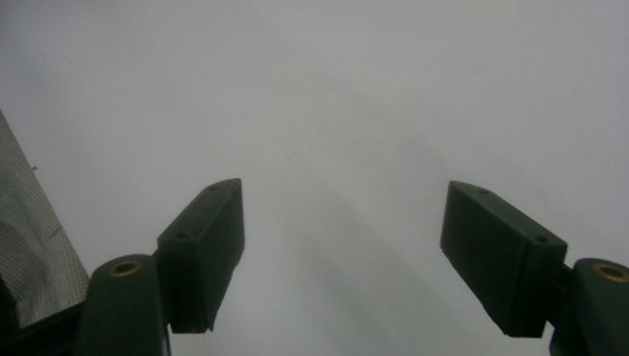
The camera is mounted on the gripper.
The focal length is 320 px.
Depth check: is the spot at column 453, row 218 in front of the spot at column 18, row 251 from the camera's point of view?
yep

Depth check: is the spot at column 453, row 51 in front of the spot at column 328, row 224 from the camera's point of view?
nope

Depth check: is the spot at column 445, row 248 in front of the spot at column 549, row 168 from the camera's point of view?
yep

